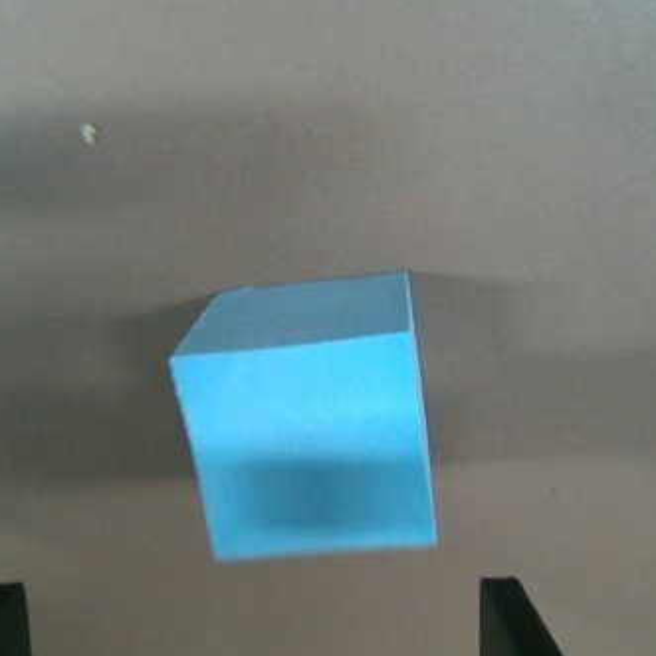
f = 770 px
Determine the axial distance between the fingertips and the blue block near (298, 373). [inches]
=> Still 1 inch.
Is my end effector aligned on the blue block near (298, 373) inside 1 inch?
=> no
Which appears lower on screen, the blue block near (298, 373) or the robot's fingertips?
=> In the photo, the robot's fingertips appear lower than the blue block near (298, 373).
